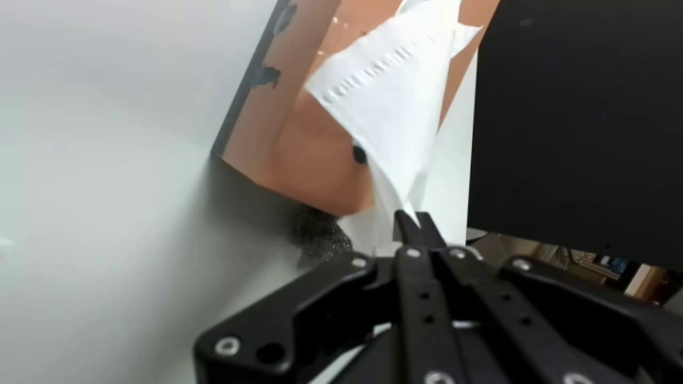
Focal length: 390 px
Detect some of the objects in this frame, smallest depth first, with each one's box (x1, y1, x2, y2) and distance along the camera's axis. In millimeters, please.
- black sponge: [290, 205, 352, 262]; 438 mm
- black monitor: [468, 0, 683, 269]; 637 mm

